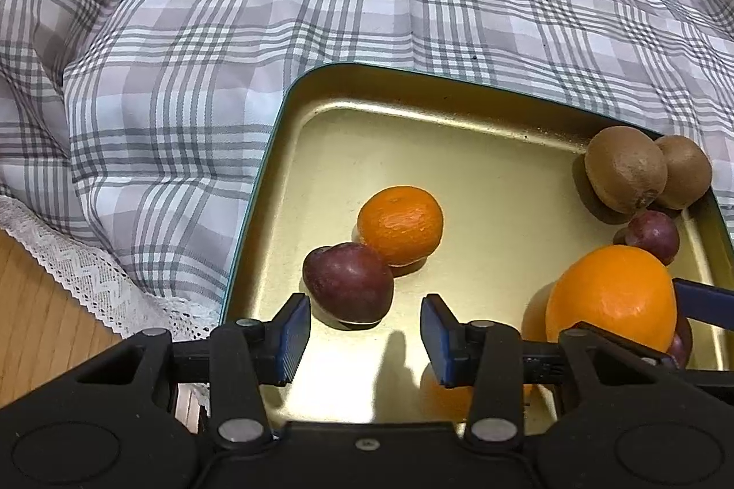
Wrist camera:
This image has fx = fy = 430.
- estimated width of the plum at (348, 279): 4.0 centimetres
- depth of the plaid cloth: 27.6 centimetres
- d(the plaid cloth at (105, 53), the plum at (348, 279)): 26.6 centimetres
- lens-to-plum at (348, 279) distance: 18.3 centimetres
